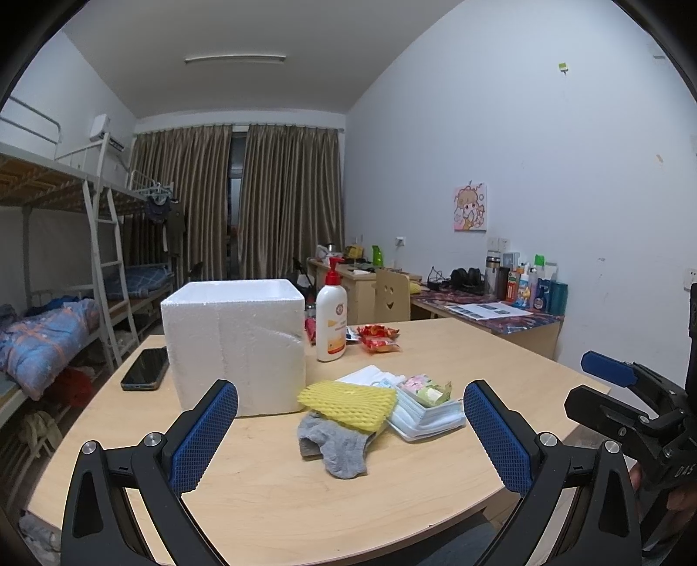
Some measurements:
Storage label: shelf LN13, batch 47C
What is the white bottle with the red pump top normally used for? Dispensing liquid, such as soap or lotion
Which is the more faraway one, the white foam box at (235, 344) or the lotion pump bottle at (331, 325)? the lotion pump bottle
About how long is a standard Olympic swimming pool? 50 metres
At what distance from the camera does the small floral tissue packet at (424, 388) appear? 35.0 centimetres
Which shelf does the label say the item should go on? It should go on shelf LN13.
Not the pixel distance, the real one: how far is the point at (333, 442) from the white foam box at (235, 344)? 15.3 centimetres
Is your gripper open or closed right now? My gripper is open.
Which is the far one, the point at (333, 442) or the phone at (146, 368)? the phone
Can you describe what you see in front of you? A dorm-style room with bunk beds, closed curtains and desks, and a light wooden table in front holding a white foam box, a pump bottle, a phone, face masks and some cloth items.
